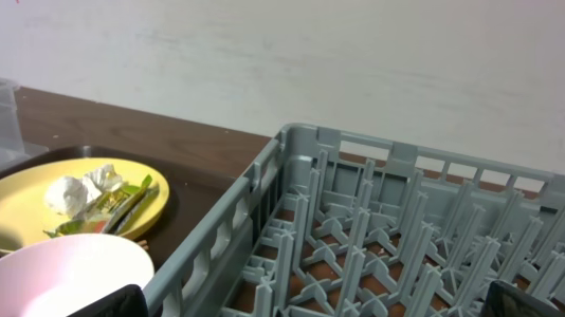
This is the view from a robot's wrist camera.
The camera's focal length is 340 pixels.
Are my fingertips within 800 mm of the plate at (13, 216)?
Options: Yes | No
Yes

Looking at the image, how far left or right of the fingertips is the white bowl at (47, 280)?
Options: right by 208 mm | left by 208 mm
left by 208 mm

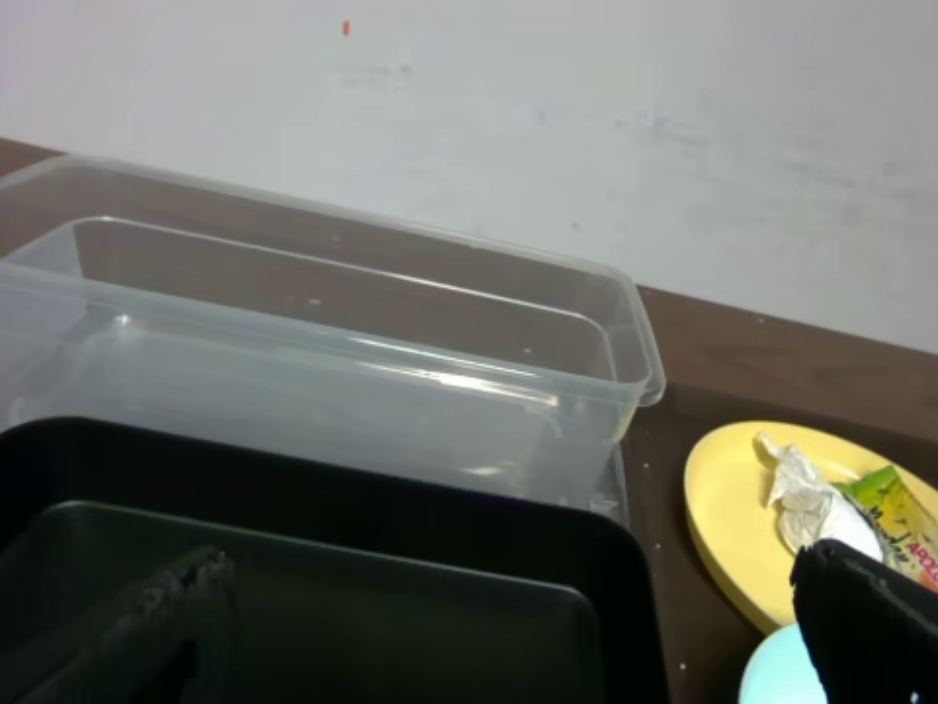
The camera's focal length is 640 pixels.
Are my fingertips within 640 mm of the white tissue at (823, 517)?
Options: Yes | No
Yes

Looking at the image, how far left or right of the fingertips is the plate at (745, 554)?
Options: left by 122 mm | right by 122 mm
right by 122 mm

